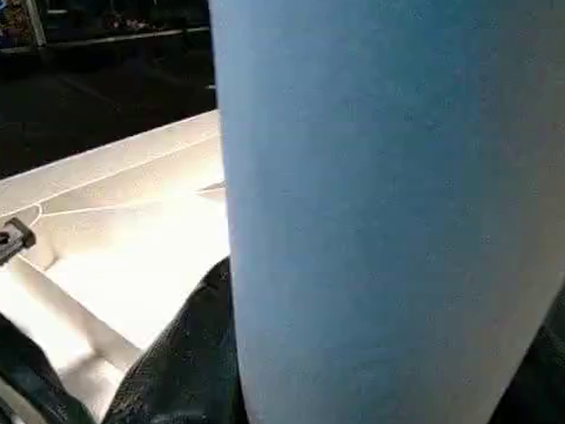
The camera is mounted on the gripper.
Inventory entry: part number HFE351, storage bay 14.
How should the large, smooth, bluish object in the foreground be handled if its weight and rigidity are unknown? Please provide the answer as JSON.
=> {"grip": "broad and gentle contact on its sides", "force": "begin lightly and increase only if it slips", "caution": "test its weight and firmness before lifting"}
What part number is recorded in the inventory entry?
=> HFE351
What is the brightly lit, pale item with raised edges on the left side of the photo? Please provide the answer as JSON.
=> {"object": "uncertain", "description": "a white or cream structure with raised edges and a recessed, brightly lit interior"}
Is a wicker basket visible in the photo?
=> No, none is visible.
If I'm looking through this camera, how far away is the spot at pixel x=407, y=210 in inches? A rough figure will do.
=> 2 in.
